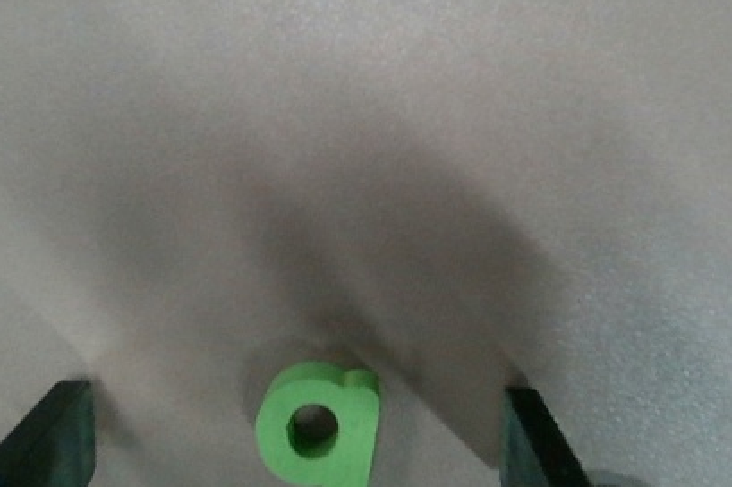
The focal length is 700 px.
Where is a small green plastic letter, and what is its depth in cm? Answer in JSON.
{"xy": [333, 464], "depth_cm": 14.0}
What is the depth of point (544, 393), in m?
0.144
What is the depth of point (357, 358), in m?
0.144
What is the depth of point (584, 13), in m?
0.132
